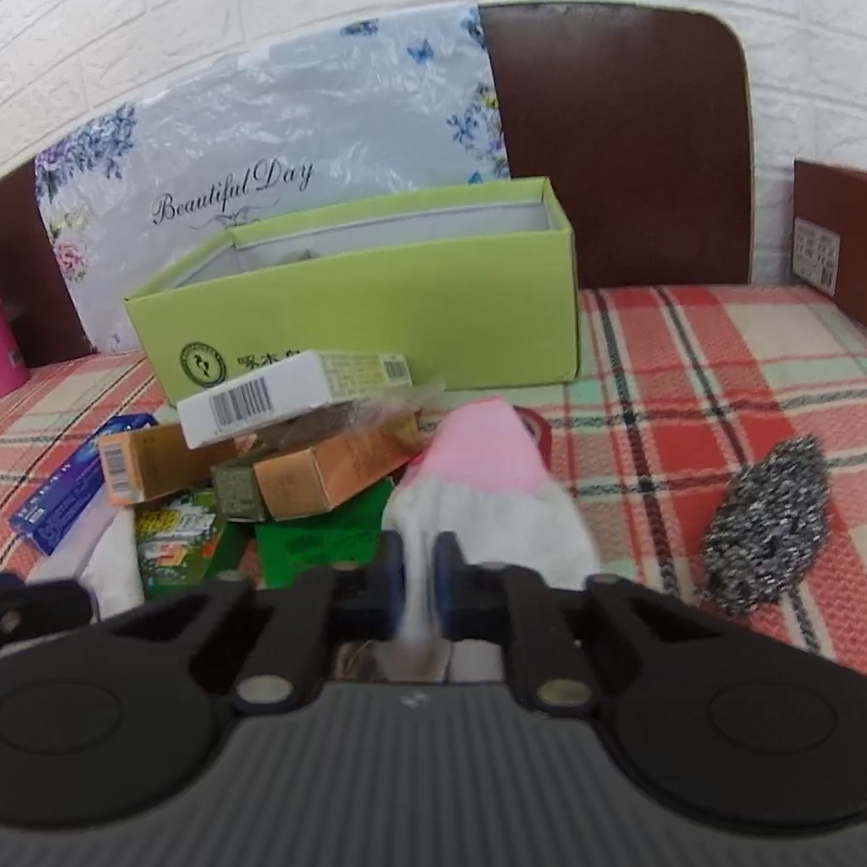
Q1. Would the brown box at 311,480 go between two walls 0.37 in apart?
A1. no

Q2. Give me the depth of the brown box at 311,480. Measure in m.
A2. about 0.18 m

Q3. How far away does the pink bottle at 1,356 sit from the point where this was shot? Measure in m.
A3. about 0.48 m

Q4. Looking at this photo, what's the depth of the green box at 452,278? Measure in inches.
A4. about 10 in

